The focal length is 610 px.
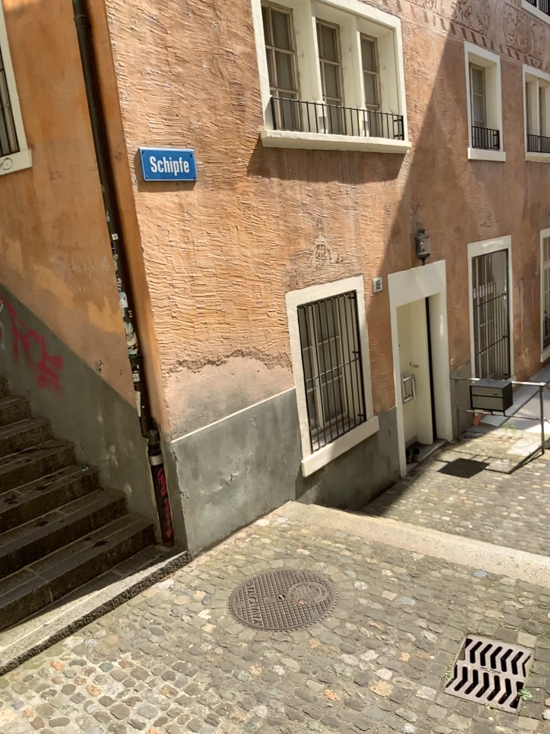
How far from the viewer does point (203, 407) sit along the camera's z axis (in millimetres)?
4754

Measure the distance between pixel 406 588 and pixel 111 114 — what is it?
362 cm

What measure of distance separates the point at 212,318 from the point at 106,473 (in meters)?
1.54

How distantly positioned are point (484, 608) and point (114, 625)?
2.31 m

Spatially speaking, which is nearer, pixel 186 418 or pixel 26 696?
pixel 26 696

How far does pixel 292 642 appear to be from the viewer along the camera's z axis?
3561mm

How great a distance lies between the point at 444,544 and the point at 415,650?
121 centimetres

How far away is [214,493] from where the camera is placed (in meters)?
4.89

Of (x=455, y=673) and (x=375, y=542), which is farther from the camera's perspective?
(x=375, y=542)

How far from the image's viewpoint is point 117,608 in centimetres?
408

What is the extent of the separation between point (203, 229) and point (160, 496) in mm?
2033

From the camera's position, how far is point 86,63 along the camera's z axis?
4125 mm

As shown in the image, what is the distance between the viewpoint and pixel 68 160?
14.2 feet

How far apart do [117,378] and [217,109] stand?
86.1 inches

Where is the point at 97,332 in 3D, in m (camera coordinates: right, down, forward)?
(-1.36, -0.25, 4.67)

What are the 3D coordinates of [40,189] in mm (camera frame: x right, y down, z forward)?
(-1730, -1286, 4488)

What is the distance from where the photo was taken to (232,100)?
478cm

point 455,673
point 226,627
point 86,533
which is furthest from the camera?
point 86,533

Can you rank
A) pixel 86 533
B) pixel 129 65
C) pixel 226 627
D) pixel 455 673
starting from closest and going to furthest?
pixel 455 673, pixel 226 627, pixel 129 65, pixel 86 533

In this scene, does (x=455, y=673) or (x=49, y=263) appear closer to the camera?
(x=455, y=673)

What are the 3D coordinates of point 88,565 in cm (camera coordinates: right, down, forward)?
(-134, 142, 437)

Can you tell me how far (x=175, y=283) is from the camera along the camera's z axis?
443 cm

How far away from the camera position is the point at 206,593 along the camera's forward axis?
4.18 meters
